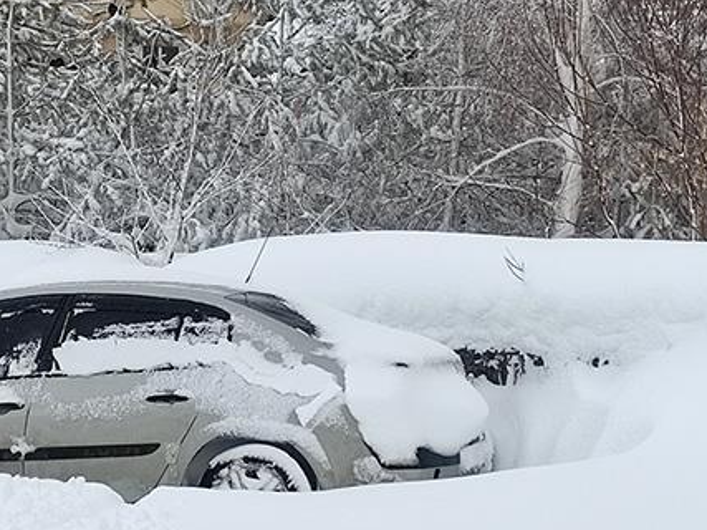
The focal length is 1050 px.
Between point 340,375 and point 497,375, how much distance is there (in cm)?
174

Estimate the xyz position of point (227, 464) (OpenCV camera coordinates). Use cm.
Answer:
(-63, 100, 525)

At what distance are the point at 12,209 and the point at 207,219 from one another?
3.96m

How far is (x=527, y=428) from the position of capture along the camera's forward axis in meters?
6.47

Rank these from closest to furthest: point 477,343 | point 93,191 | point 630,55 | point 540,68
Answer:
1. point 477,343
2. point 630,55
3. point 540,68
4. point 93,191

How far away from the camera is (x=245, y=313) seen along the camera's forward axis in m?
5.57

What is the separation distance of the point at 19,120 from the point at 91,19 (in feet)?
13.3

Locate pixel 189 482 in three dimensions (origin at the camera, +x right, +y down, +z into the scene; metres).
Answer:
(-0.82, 1.09, 5.20)

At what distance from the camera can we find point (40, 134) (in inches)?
775

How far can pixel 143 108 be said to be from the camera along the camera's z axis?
19540 millimetres

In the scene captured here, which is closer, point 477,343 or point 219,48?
point 477,343

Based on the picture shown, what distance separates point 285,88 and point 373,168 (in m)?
2.24

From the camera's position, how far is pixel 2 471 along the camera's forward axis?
527 cm

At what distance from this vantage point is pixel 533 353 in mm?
6780

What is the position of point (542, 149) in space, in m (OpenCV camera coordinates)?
(3.46, -2.11, 19.75)

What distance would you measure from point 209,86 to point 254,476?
46.5 feet

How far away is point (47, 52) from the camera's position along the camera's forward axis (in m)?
20.4

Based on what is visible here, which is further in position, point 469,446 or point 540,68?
point 540,68

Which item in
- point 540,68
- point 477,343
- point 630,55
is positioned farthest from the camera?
point 540,68

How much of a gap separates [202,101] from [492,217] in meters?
6.01

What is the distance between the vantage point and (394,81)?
19.6 m

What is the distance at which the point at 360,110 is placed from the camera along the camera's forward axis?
19654 mm

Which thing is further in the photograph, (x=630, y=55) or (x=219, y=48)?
(x=219, y=48)
